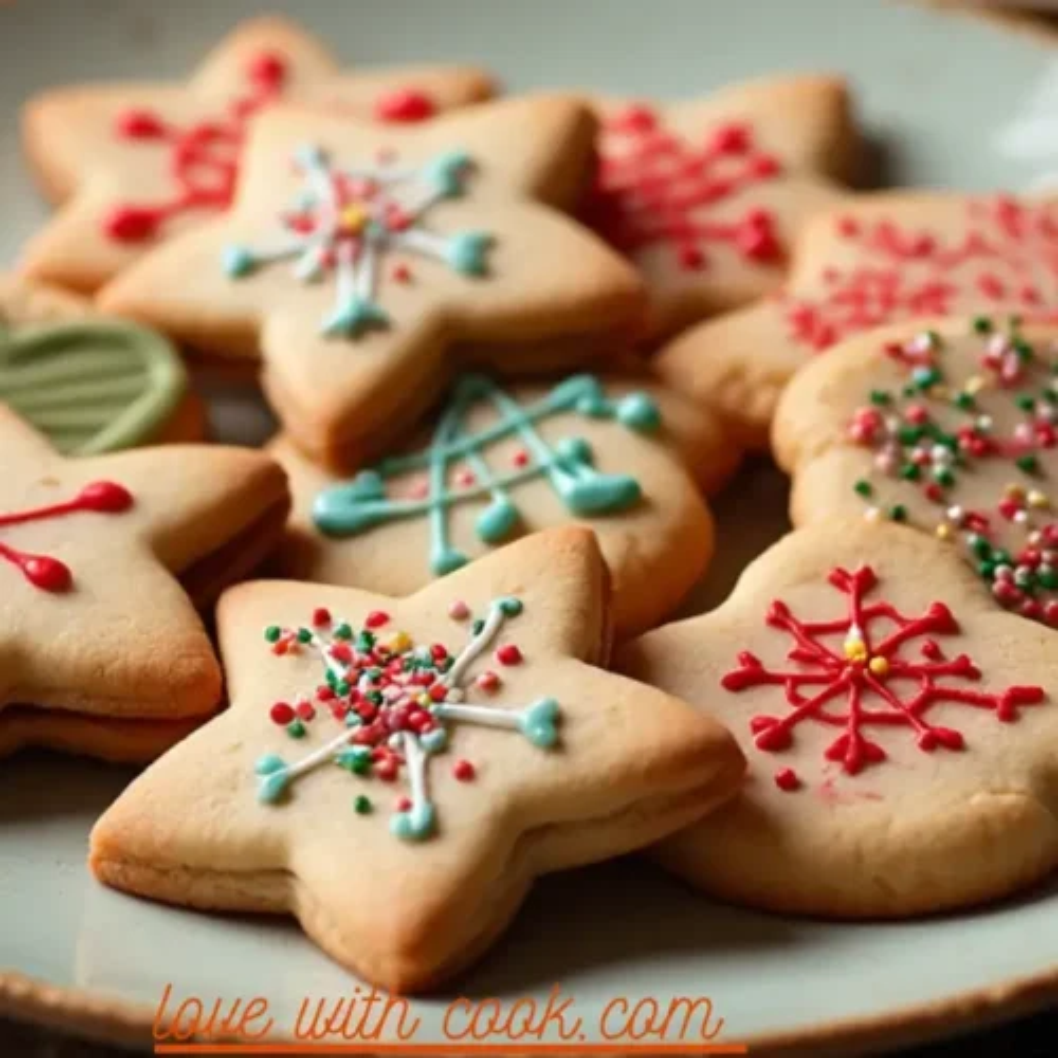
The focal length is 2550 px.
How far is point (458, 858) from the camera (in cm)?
28.5
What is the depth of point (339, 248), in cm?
37.0
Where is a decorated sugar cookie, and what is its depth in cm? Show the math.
Pixel: (415, 762)
Edge pixels: (92, 845), (682, 705)
Span in the image = sqrt((682 - 92)**2 + (845 - 705)**2) = 606 px
Physical span ~ 7.0 cm
Depth = focal length * physical span / span in the image = 2550 * 7.0 / 606 = 29.5 cm
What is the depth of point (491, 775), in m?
0.292
